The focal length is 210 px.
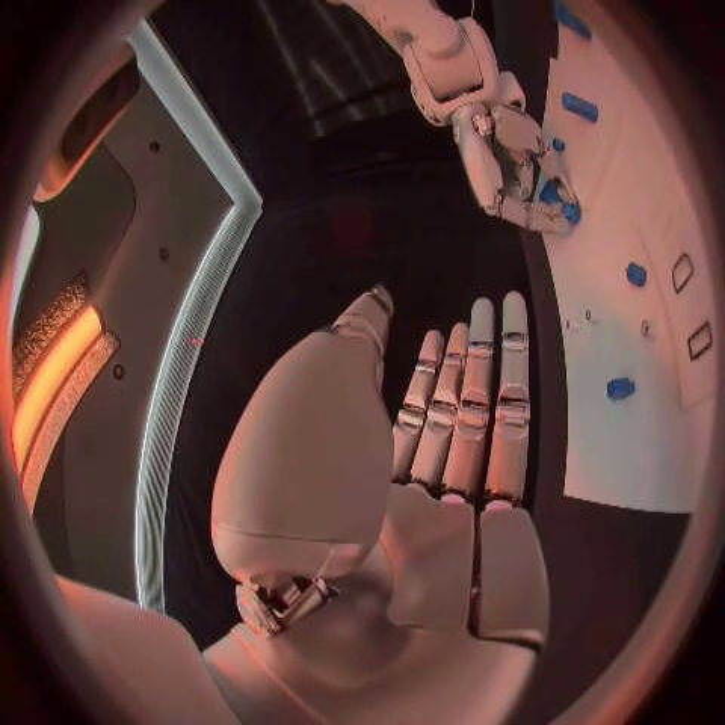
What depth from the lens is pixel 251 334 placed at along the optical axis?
0.875m

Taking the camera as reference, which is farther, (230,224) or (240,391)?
(230,224)

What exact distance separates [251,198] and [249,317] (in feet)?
2.894

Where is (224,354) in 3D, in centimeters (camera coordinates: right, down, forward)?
(-72.6, -3.3, 89.6)

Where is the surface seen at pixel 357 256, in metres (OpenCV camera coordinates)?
(-0.038, -0.367, 0.834)

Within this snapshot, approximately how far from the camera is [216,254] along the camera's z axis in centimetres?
103.8

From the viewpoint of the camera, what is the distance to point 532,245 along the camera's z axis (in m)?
0.298

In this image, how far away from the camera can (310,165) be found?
117.6cm

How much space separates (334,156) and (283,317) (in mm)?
1021

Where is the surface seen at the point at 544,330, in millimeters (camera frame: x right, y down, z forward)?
(301, -43, 264)

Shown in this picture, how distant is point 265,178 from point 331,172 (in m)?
0.529

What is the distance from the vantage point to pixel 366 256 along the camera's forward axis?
0.817 meters

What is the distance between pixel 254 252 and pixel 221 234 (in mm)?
276

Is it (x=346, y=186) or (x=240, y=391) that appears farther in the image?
(x=346, y=186)

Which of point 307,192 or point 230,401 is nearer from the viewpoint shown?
point 230,401

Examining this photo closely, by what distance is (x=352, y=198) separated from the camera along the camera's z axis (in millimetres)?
1007

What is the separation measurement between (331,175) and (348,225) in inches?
23.35

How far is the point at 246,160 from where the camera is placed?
1.040m

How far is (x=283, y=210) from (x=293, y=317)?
87.0cm

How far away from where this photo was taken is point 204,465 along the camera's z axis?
2.361 feet

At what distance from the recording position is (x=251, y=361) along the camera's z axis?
816 mm
